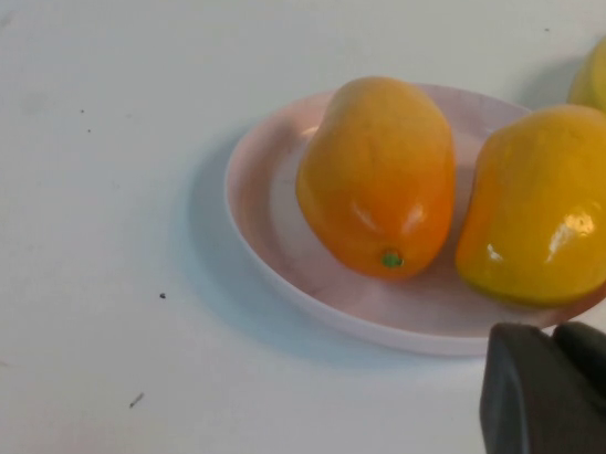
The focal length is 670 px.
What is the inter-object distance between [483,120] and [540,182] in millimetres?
123

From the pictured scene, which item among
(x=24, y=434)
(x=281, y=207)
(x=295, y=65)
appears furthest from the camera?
(x=295, y=65)

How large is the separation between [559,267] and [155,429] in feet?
0.520

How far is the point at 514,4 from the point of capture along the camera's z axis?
53.2 cm

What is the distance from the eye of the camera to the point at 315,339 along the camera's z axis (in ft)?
0.885

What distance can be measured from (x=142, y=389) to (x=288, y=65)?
0.852 ft

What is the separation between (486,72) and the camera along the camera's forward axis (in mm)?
447

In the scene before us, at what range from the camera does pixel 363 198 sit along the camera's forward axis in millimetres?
253

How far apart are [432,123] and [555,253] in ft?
0.250

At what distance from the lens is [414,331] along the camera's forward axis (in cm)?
27.3

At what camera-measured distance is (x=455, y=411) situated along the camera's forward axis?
0.248m

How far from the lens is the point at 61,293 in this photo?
281mm

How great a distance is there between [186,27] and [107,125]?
0.131 m

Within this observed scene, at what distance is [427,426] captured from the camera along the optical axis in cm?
24.2

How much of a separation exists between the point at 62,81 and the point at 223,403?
0.256 meters

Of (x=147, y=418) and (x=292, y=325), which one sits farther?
(x=292, y=325)

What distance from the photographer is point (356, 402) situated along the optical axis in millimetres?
248

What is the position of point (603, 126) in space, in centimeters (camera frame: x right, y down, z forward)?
(12.8, -4.3, 29.2)

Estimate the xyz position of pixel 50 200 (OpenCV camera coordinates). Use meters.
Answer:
(-0.123, -0.013, 0.326)

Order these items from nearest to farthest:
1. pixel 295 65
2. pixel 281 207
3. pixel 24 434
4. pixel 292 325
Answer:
pixel 24 434 → pixel 292 325 → pixel 281 207 → pixel 295 65

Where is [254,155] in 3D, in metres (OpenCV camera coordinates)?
(-0.025, -0.037, 0.344)

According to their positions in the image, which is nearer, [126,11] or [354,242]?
[354,242]

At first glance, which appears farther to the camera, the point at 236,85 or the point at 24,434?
the point at 236,85
